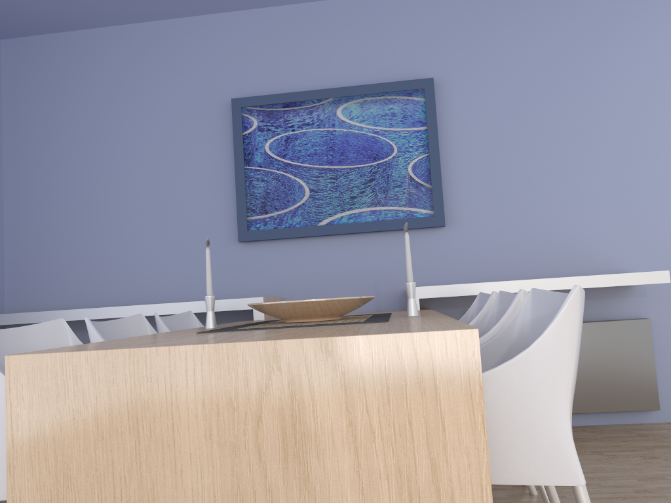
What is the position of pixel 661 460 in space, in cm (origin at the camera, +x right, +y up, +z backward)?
(145, -93, -258)

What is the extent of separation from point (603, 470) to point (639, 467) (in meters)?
0.16

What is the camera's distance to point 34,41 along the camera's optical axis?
3.90 metres

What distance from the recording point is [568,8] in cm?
350

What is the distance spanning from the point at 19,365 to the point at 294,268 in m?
2.37

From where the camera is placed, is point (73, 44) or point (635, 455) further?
point (73, 44)

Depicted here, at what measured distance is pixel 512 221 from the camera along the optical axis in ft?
11.3

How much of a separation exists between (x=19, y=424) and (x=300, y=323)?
1028mm

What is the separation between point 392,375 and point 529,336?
693 mm

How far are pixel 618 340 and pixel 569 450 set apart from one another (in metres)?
2.27

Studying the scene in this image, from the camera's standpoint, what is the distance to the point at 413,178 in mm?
3462

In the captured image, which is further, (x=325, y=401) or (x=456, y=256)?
(x=456, y=256)

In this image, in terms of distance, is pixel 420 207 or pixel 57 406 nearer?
pixel 57 406

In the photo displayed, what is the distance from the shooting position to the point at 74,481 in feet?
3.98

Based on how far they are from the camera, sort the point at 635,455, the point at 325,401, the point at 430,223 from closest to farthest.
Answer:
1. the point at 325,401
2. the point at 635,455
3. the point at 430,223

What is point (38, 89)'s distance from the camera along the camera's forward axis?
3868 millimetres

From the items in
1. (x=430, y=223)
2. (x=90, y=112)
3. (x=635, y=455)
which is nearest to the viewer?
(x=635, y=455)

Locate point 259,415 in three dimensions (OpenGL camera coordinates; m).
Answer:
(-0.15, -0.33, -1.18)

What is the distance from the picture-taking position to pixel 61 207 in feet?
12.4

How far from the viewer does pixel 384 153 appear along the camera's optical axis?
3494 mm

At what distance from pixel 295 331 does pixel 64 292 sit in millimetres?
2734

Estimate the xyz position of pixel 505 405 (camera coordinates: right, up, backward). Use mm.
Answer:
(373, -337, -1274)

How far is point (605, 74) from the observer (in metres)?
3.45
